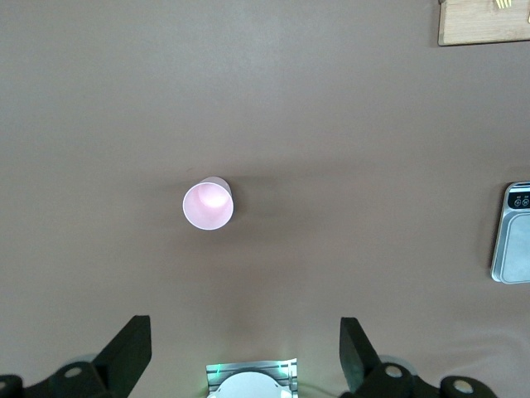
How should I move — left/right, up/down — so the gripper aims at the pink cup?
(A) left: 9 cm and up: 2 cm
(B) left: 9 cm and down: 2 cm
(C) right: 9 cm and up: 2 cm
(D) right: 9 cm and down: 2 cm
(A)
How far to go forward till I'm level with the pink cup?
(A) 149 cm
(B) 76 cm
(C) 39 cm
(C)
